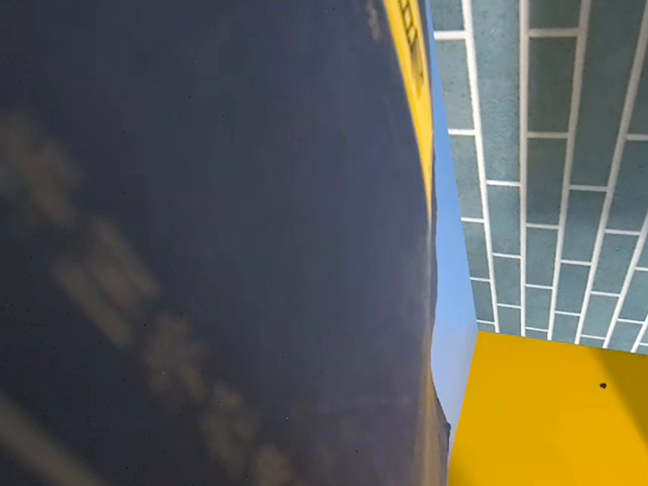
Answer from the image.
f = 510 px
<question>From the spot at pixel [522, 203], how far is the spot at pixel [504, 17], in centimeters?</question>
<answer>Roughly 19.7 cm</answer>
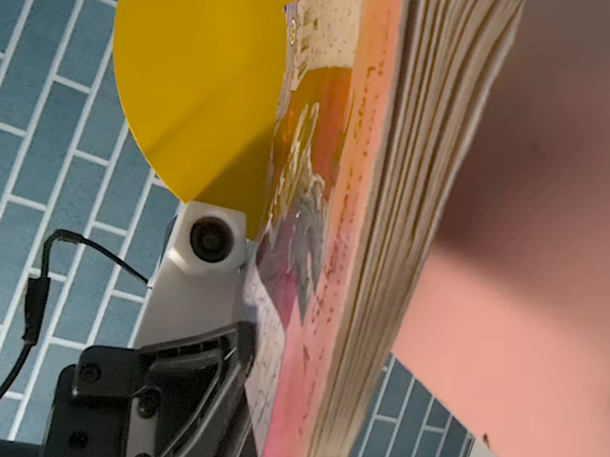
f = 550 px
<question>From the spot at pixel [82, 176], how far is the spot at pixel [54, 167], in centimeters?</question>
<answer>Roughly 2.8 cm</answer>
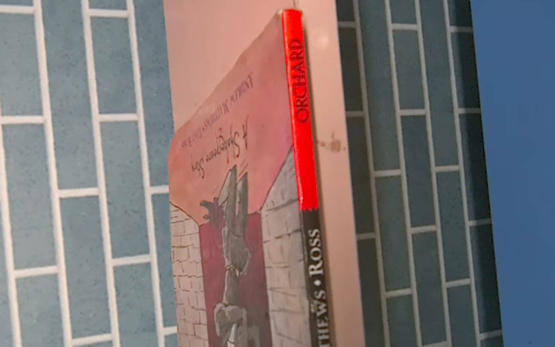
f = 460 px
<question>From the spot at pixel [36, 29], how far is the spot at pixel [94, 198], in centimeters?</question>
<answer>Roughly 14.1 cm</answer>
